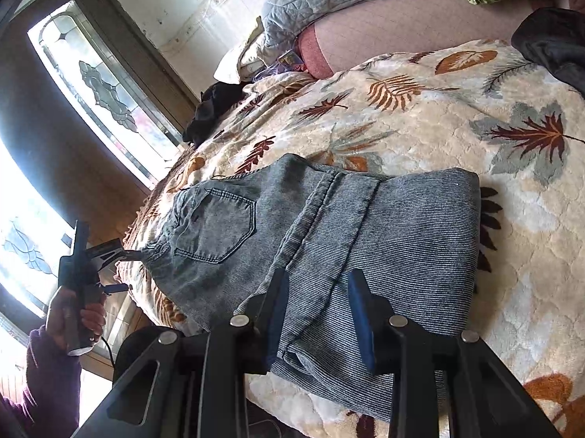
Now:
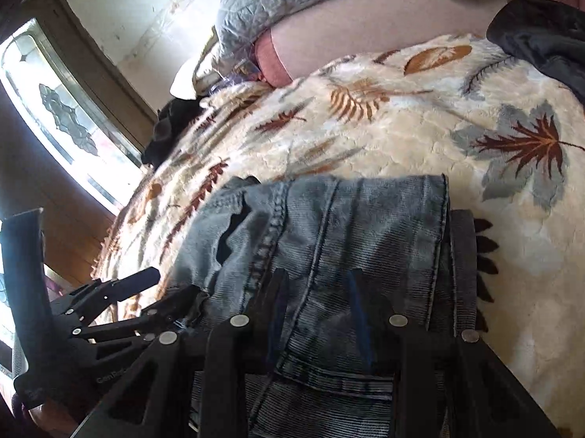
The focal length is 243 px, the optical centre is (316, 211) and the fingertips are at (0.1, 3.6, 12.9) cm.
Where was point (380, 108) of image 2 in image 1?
[412, 100]
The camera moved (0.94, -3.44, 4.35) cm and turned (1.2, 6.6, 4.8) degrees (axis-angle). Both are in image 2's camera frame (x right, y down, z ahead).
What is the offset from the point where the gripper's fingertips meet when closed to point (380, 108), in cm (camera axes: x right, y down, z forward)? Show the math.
Same point in image 1: (412, 100)
Lens distortion: too large to triangulate
Depth by eye ≈ 26.9 cm
Right of the camera ≈ 7.9 cm
Down from the camera ≈ -12.6 cm
Offset = (right, down, depth) - fingertips = (7.9, -12.6, 26.9) - (0.1, 3.6, 12.9) = (7.8, -16.2, 14.0) cm
Between the fingers? no
